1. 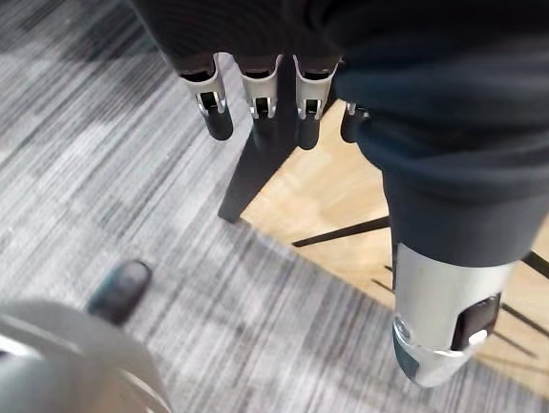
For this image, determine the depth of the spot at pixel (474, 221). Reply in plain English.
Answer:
Roughly 6.5 centimetres from the viewpoint.
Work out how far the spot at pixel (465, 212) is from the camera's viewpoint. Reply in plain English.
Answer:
Approximately 6.4 centimetres.
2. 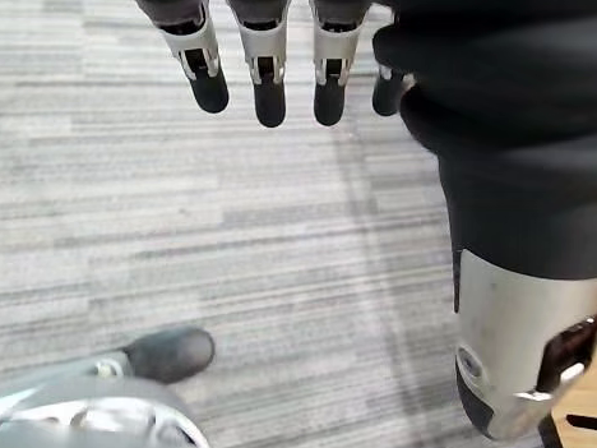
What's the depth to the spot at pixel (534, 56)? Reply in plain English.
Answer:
Looks like 4.1 centimetres.
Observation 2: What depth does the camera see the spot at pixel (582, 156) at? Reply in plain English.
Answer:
The depth is 4.6 centimetres.
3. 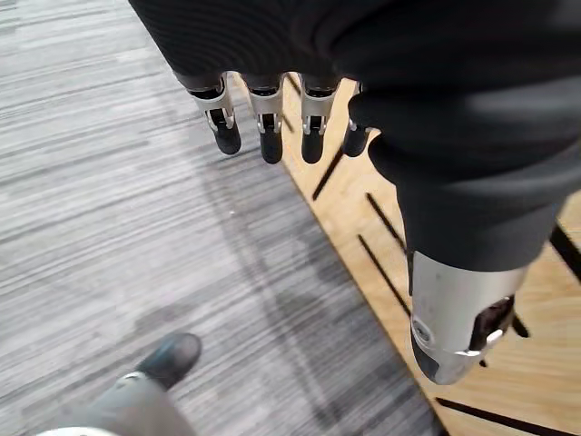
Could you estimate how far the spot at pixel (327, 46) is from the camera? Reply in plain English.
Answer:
6.0 centimetres, roughly.
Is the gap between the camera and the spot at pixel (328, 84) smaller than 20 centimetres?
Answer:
Yes
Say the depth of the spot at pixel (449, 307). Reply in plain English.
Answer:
Depth: 6.6 centimetres.
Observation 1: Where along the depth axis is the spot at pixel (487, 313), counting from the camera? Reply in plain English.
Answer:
Its depth is about 8.7 centimetres.
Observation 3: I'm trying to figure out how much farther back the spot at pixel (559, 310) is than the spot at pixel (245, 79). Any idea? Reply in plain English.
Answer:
Approximately 5.1 centimetres.
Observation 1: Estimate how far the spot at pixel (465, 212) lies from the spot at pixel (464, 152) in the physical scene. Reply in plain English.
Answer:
Roughly 1.4 centimetres in a straight line.
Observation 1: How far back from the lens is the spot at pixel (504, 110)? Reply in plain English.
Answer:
That's 5.5 centimetres.
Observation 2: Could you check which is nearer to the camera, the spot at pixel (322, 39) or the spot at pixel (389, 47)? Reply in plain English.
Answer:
It looks like the spot at pixel (389, 47) is nearer.
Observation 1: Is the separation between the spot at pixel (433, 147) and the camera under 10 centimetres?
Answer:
Yes
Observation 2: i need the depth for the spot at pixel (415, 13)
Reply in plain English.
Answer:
Maybe 4.7 centimetres.
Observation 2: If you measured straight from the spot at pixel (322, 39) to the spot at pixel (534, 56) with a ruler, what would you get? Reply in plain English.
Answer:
Just about 9.9 centimetres.
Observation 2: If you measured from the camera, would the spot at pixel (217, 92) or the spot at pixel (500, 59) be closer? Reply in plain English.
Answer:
The spot at pixel (500, 59).
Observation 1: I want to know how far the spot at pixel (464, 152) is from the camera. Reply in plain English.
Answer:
Its depth is about 6.2 centimetres.
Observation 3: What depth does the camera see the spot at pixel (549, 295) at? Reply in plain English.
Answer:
That's 15.8 centimetres.
